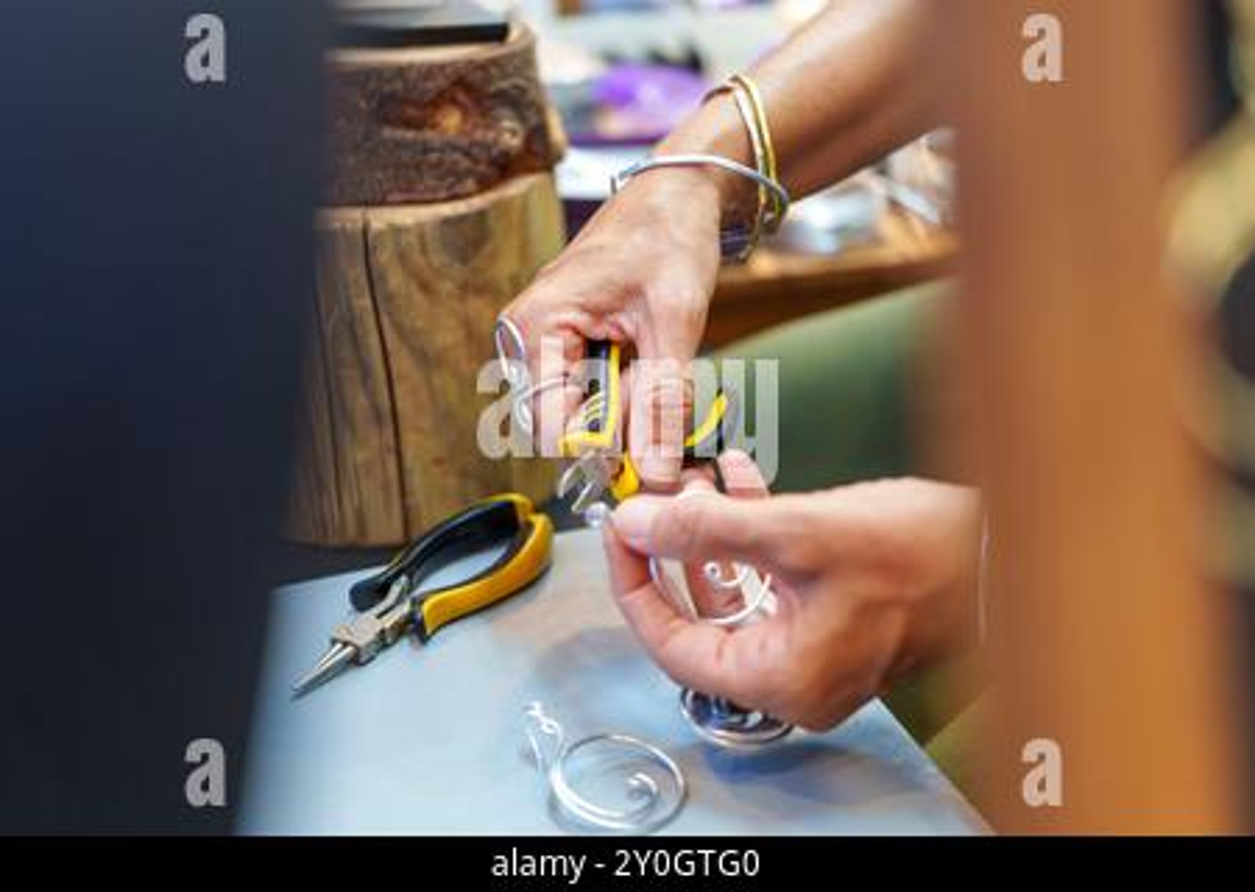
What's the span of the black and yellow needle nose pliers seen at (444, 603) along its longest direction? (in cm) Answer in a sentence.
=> Physically, the black and yellow needle nose pliers seen at (444, 603) is about 11.4cm in length.
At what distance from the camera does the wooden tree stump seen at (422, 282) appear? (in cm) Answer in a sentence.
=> Looking through the camera, the wooden tree stump seen at (422, 282) is about 76.9cm away.
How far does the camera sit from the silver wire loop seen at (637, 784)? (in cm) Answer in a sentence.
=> The estimated depth of the silver wire loop seen at (637, 784) from the camera is 62.2cm.
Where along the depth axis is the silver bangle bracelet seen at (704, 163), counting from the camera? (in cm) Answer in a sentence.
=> The distance from the camera to the silver bangle bracelet seen at (704, 163) is 75.4cm.
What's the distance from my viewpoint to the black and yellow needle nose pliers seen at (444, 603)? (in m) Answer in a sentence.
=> From the lens, the black and yellow needle nose pliers seen at (444, 603) is about 0.687m away.
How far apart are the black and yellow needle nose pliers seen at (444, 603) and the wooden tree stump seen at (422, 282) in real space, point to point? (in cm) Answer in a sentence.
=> The segment joining the black and yellow needle nose pliers seen at (444, 603) and the wooden tree stump seen at (422, 282) has a length of 15.1cm.
